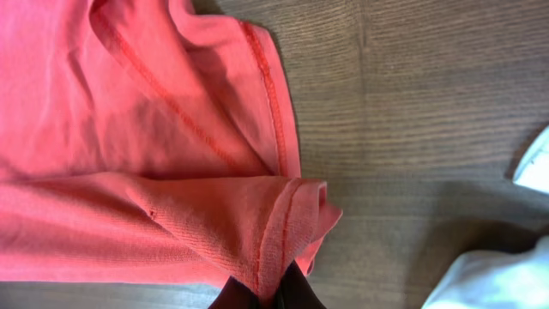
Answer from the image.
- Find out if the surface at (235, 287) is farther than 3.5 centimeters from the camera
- Yes.
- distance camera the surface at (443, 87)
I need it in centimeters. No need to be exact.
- Maybe 15 centimeters.
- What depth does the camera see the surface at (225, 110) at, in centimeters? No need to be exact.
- That's 18 centimeters.
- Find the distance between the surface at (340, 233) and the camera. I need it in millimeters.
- Somewhere near 174 millimeters.
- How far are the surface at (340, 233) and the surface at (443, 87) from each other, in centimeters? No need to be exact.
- 10 centimeters or so.
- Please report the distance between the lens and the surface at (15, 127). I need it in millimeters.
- I'd say 241 millimeters.
